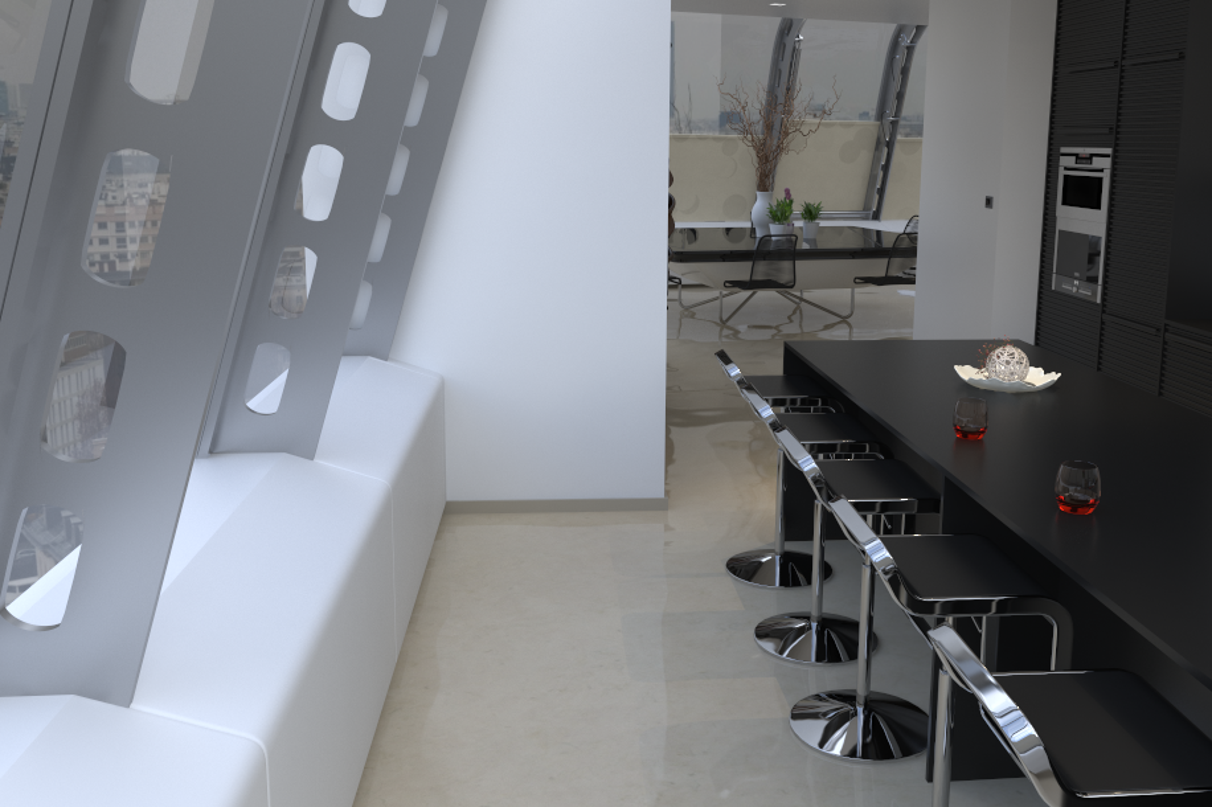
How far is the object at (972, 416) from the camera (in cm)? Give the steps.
Edges: (970, 397), (970, 439)
Real span ≈ 11.7 cm
Span in the image = 439 - 397 = 42 px
Focal length ≈ 1170 px
Distance from the camera = focal length × real span / span in the image = 1170 × 11.7 / 42 = 325.9 cm
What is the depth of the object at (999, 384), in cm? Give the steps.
Edges: (956, 372), (1061, 375)
Real span ≈ 35.8 cm
Span in the image = √((1061 - 956)² + (375 - 372)²) = 105 px
Distance from the camera = focal length × real span / span in the image = 1170 × 35.8 / 105 = 398.9 cm
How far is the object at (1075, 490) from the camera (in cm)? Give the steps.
Edges: (1077, 460), (1077, 514)
Real span ≈ 12.0 cm
Span in the image = 514 - 460 = 54 px
Distance from the camera = focal length × real span / span in the image = 1170 × 12.0 / 54 = 260.0 cm
